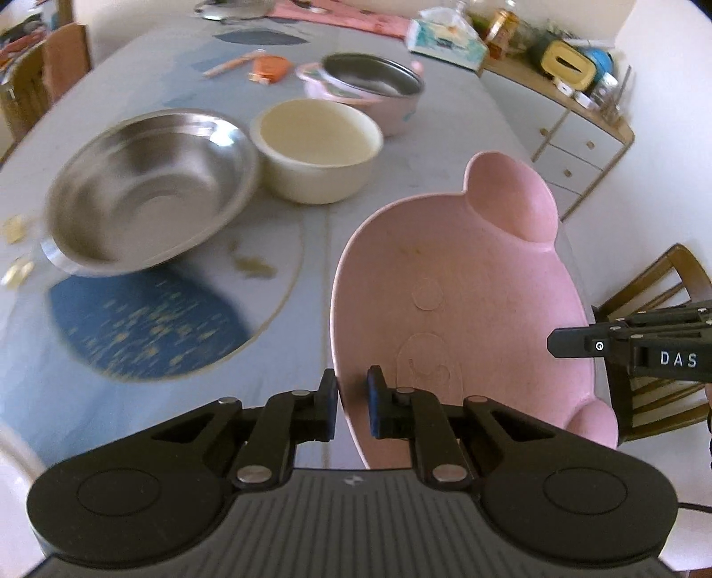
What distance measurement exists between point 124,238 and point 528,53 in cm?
117.3

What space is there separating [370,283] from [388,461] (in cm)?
9.0

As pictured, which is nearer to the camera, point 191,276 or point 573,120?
point 191,276

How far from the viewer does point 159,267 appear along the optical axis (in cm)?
24.1

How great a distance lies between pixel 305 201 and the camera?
0.938 feet

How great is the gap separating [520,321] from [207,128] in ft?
1.014

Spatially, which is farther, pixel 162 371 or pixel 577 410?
pixel 162 371

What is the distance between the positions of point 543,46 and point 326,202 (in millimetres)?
1001

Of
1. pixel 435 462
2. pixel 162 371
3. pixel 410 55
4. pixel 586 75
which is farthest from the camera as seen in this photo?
pixel 586 75

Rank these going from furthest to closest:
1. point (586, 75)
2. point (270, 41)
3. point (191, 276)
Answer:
point (586, 75) → point (270, 41) → point (191, 276)

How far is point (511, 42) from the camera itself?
2.289ft

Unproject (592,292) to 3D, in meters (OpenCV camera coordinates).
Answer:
(0.840, -0.014, 0.946)

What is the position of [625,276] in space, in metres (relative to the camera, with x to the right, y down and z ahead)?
(0.872, -0.063, 0.800)

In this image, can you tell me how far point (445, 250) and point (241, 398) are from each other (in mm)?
163

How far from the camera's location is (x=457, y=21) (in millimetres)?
527

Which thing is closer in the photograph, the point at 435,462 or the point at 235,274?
the point at 435,462

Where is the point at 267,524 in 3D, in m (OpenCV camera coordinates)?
(-0.014, 0.038, 0.045)

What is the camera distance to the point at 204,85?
379 millimetres

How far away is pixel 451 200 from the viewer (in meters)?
0.189

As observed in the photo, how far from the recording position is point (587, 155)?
2.632 feet

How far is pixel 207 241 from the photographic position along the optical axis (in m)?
0.261

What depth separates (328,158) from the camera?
31.2cm

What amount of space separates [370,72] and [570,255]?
0.354 meters
